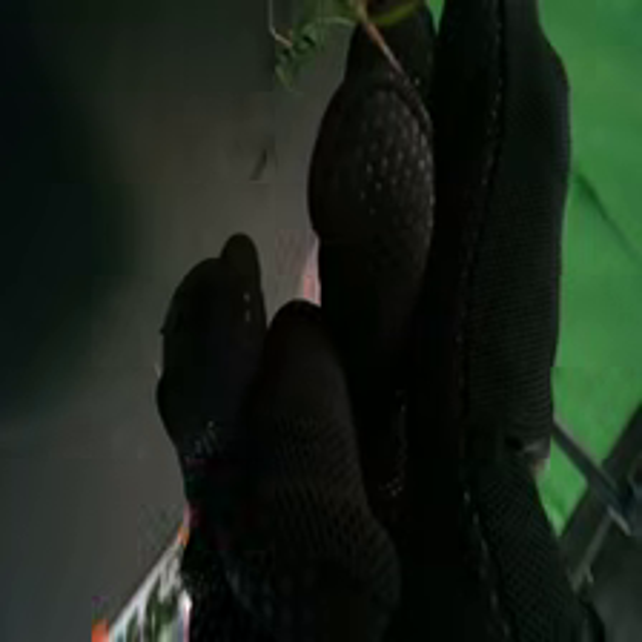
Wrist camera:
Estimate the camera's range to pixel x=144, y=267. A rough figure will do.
Around 13 centimetres
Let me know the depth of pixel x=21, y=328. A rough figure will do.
Around 10 centimetres
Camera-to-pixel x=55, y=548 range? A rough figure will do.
Around 14 centimetres
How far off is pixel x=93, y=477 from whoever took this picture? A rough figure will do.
Around 14 centimetres
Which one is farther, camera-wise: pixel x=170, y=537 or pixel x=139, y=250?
Pixel x=170, y=537
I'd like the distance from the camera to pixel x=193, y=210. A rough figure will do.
Around 14 centimetres
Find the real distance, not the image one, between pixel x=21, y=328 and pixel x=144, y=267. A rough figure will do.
Around 4 centimetres
